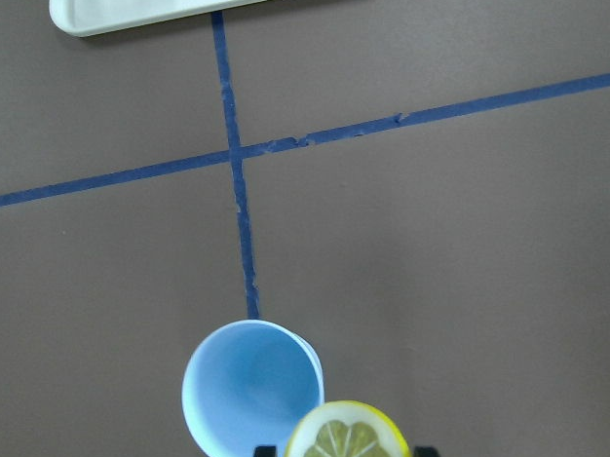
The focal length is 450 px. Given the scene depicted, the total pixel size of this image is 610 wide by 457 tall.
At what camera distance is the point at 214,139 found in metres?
0.36

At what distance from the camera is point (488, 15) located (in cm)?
34.5

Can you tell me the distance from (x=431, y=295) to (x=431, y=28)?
20.6 centimetres

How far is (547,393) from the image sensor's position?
292 mm

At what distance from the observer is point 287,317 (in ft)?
1.07

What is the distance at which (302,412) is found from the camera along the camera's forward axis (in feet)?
1.00

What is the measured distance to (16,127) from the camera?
1.298ft

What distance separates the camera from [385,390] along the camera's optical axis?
308 mm

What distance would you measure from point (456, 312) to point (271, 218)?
0.489 ft

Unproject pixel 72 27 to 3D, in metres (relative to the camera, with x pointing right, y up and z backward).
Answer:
(-0.206, 0.178, -0.399)

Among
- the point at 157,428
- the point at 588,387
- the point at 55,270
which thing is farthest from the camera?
the point at 55,270

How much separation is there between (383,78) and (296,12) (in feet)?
0.31

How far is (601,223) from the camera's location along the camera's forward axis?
1.001 ft

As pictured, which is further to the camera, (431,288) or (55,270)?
(55,270)

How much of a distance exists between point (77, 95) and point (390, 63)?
0.877ft

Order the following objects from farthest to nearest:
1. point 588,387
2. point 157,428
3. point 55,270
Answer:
point 55,270 → point 157,428 → point 588,387

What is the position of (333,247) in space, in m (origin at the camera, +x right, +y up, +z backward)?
(0.021, -0.014, -0.331)

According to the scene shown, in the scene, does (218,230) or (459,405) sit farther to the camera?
(218,230)

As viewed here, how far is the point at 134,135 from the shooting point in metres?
0.38

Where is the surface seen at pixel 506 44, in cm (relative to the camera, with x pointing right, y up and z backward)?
(15.2, 13.9, -33.9)

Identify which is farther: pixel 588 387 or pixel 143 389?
pixel 143 389

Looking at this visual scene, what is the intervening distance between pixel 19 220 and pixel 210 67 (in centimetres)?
20.6

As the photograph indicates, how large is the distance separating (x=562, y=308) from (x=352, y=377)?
0.487 ft
